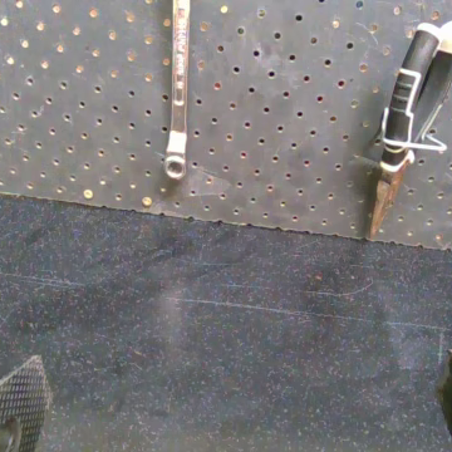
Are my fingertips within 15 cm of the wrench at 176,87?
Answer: nope
